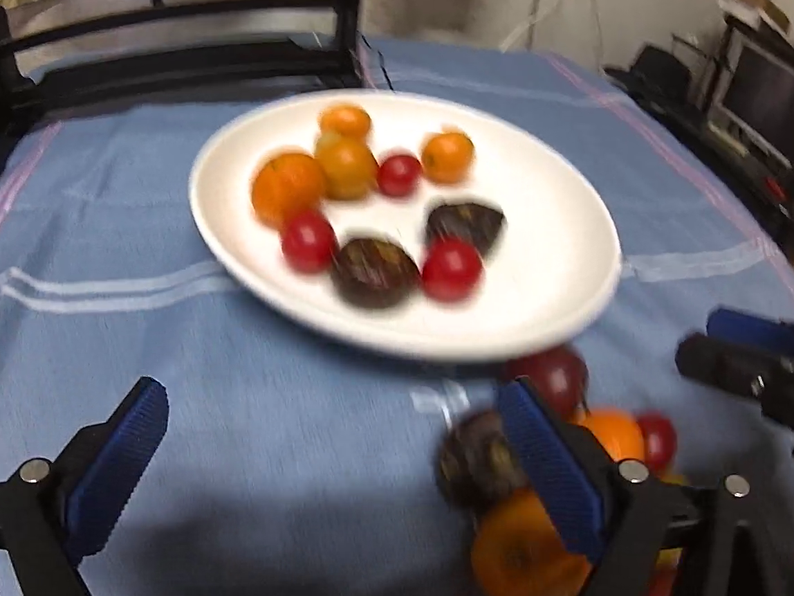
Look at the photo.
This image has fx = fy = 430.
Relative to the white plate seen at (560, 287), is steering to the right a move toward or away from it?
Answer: Toward
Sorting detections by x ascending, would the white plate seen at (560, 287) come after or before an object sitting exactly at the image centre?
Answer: After
